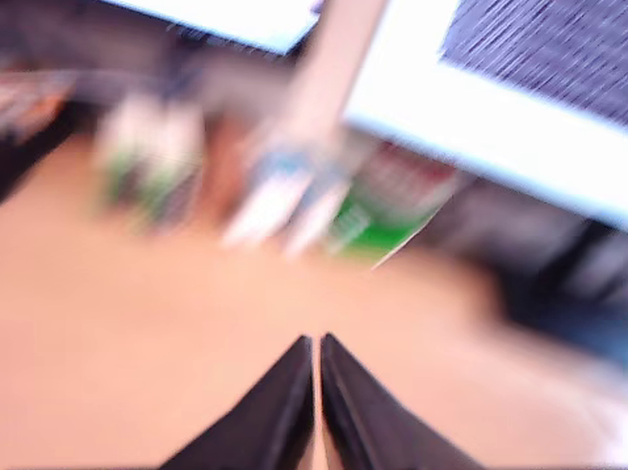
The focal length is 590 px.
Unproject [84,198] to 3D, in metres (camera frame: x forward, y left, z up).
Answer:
(0.461, 0.179, 0.028)

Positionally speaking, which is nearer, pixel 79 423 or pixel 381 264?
pixel 79 423

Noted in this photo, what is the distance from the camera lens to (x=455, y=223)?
65.5 cm

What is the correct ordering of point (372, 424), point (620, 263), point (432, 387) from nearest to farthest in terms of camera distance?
point (372, 424), point (432, 387), point (620, 263)

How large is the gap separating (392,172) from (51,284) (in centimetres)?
35.4

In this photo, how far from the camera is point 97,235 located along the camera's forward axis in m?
0.423

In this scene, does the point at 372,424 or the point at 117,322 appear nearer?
the point at 372,424

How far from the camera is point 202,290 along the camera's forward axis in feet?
1.341

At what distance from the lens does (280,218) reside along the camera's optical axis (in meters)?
0.509

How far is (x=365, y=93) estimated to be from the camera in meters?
0.485

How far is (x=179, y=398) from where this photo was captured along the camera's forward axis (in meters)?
0.319

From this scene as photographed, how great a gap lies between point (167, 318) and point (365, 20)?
36.1 centimetres

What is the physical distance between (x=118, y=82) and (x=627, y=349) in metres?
0.529

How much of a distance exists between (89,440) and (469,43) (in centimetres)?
38.0

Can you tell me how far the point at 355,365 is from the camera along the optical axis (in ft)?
0.373

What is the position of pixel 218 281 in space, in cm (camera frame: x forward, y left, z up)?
(42.5, 6.8, -3.4)

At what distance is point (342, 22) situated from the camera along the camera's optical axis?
1.892 feet

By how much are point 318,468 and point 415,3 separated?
342 millimetres

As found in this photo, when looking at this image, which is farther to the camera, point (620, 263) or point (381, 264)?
point (620, 263)

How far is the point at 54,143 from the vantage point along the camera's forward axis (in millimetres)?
515

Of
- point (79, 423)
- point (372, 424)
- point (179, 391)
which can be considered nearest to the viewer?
point (372, 424)

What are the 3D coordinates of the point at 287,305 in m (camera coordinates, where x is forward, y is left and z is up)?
(0.429, 0.019, -0.051)

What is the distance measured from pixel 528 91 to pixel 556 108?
0.084 ft
